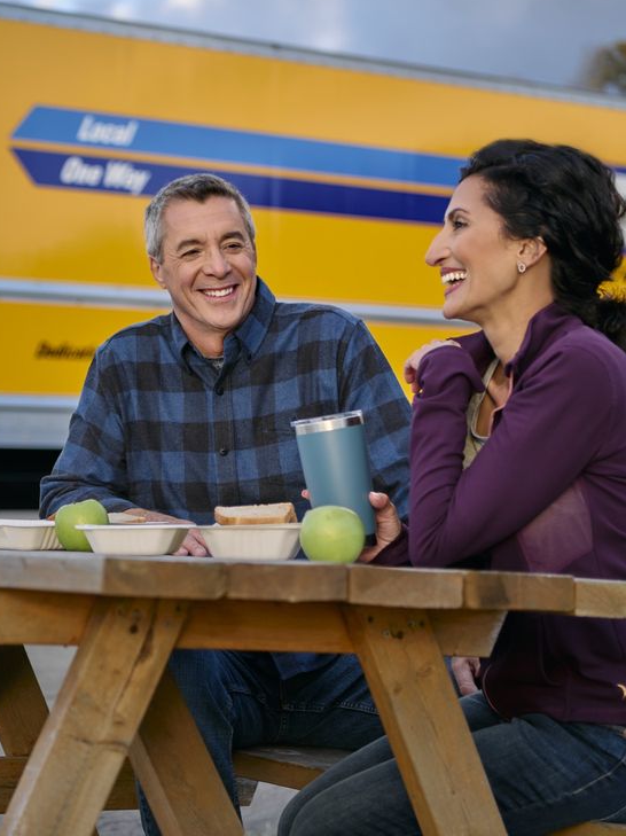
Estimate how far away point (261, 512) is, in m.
2.816
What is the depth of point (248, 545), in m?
2.750
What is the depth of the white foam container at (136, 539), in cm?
280.3
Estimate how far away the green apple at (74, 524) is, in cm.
307.2
